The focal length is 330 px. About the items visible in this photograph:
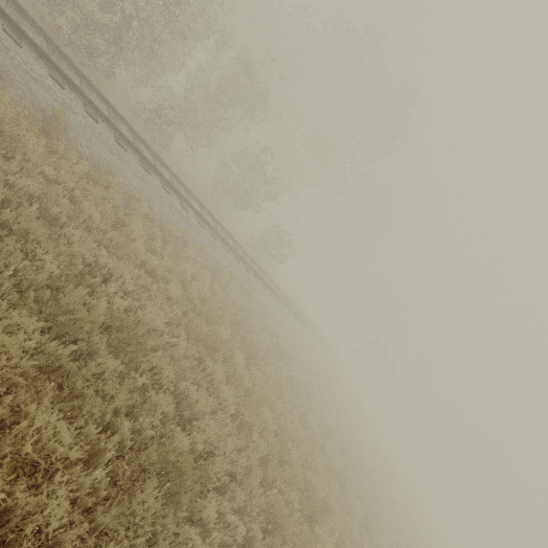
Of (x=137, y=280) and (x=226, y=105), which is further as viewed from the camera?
(x=226, y=105)

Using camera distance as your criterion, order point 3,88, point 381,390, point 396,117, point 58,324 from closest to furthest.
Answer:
point 58,324 → point 3,88 → point 396,117 → point 381,390

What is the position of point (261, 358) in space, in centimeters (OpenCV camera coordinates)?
(-41, 315, 1250)

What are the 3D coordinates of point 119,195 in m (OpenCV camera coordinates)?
(-3.91, -2.01, 8.88)

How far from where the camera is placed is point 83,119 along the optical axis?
873cm

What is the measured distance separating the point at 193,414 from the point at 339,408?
13.9m

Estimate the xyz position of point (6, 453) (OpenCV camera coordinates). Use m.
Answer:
(-2.59, 1.75, 3.43)

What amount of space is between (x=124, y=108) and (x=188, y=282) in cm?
864

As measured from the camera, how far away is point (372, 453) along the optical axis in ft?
69.0

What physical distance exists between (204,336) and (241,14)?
2553 centimetres

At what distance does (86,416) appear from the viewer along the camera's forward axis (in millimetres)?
3864

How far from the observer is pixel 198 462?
546 cm

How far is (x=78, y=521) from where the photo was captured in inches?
131

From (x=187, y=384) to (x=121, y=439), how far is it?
1.79 meters

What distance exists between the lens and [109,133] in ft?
31.9

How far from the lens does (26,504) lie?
310 cm

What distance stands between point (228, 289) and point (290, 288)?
21079 millimetres

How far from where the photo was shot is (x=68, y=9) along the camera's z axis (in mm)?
10875

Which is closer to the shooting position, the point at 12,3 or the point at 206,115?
the point at 12,3

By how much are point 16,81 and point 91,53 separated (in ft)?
20.9

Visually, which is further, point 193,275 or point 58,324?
point 193,275

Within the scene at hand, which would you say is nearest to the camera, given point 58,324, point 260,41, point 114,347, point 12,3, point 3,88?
point 58,324
